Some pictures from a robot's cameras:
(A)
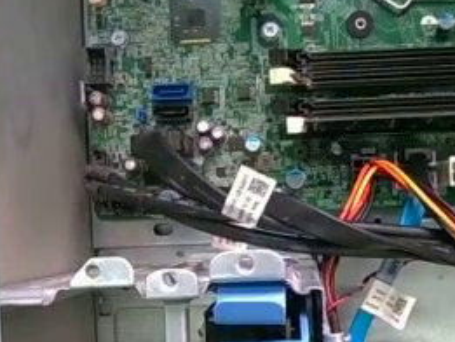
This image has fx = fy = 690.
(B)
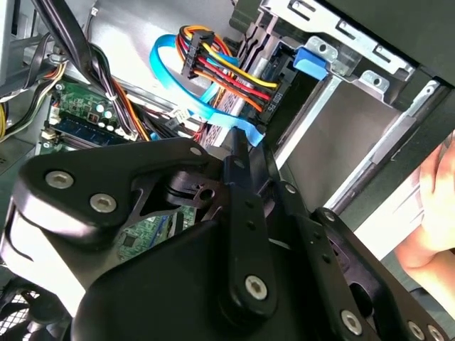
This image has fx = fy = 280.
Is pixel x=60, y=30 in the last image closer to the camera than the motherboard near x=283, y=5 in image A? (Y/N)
Y
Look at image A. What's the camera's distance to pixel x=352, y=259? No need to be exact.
roughly 0.26 m
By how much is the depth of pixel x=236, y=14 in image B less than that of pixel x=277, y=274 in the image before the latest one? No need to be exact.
0.04 m
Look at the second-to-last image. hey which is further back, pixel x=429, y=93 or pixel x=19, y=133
pixel x=429, y=93
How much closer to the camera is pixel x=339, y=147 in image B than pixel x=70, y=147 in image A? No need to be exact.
0.06 m
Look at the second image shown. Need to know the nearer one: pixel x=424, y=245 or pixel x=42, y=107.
pixel x=42, y=107
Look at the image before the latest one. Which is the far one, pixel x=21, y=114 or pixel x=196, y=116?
pixel x=196, y=116
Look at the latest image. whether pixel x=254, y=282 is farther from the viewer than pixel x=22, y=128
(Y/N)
N
